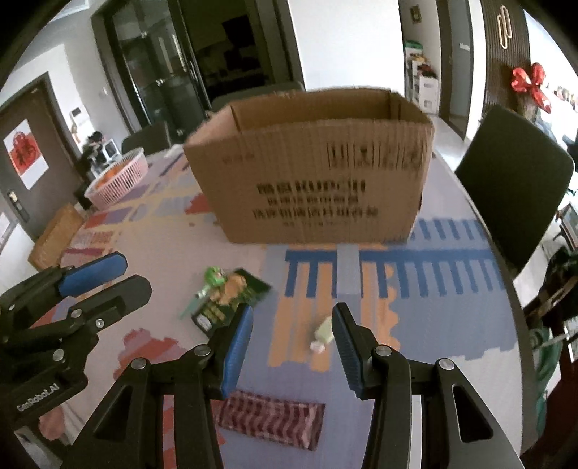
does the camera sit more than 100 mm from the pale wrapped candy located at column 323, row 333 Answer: yep
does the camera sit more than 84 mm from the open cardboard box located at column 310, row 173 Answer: yep
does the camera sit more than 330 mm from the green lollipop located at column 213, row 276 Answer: nope
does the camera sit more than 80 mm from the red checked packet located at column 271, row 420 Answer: yep
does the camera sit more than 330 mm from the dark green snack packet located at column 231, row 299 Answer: nope
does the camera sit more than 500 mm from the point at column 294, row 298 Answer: nope
